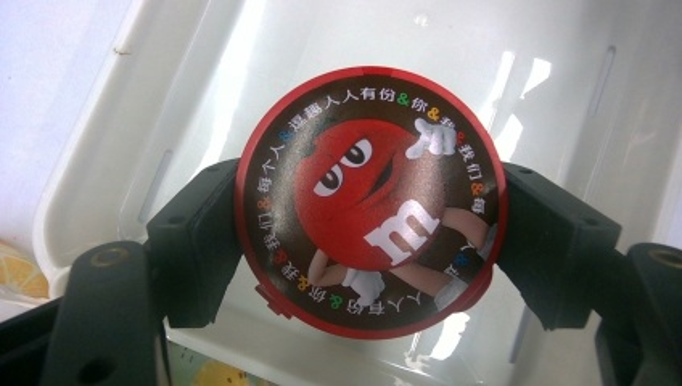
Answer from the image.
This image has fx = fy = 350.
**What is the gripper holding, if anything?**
a round M&M's candy container

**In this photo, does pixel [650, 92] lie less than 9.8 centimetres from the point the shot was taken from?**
Nope.

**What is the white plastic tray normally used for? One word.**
Holding

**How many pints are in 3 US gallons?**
24 pints

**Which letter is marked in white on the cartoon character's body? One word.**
M

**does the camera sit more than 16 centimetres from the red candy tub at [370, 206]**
Nope.

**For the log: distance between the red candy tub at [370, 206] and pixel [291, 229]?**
Just about 1.7 centimetres.

